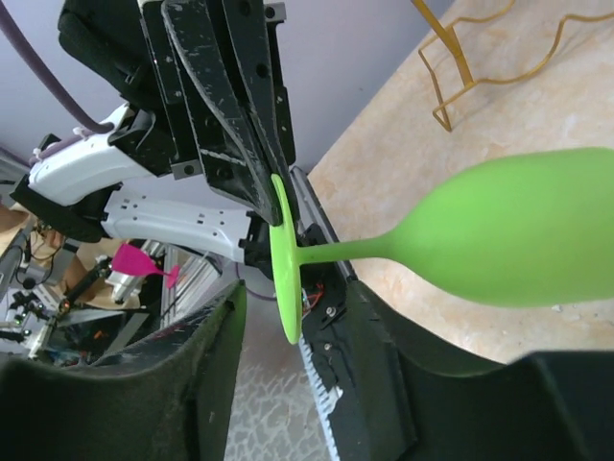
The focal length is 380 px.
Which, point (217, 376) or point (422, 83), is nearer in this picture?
point (217, 376)

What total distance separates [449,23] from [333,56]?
0.21 metres

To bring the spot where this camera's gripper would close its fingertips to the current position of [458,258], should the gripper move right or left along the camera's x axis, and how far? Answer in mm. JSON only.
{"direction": "right", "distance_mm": 69}

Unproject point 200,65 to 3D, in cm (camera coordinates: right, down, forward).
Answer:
(-5.3, -8.2, 18.4)

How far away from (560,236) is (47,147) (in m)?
0.49

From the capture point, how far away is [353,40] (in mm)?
704

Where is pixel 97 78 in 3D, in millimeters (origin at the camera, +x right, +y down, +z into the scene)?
(-362, -268, 641)

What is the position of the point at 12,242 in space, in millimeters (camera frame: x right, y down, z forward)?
(-598, 18, 756)

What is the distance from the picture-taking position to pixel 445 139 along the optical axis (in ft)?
1.73

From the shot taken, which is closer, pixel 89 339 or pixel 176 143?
pixel 176 143

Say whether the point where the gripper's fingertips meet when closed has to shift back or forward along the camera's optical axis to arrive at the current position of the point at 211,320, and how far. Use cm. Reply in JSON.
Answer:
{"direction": "back", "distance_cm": 5.1}

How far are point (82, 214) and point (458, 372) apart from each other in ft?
1.74

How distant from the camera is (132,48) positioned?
249mm

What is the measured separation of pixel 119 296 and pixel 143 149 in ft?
4.08

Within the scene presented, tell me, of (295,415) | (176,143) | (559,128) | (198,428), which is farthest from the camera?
(295,415)

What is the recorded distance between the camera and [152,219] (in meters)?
0.50

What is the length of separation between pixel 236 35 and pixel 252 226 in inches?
13.69

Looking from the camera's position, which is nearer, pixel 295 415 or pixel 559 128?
pixel 559 128

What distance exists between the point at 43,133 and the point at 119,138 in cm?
45.5

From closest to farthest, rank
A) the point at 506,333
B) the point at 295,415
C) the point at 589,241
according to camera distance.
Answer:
the point at 589,241 < the point at 506,333 < the point at 295,415

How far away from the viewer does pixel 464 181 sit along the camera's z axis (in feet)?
0.55

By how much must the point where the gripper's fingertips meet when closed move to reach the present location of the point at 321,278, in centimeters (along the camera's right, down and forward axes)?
(2.7, 4.9, 43.6)

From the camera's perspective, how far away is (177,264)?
113.7cm

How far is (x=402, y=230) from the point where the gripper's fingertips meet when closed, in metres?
0.06

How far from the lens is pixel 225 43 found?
192mm

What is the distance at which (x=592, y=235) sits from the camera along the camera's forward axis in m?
0.15

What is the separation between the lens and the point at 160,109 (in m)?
0.30
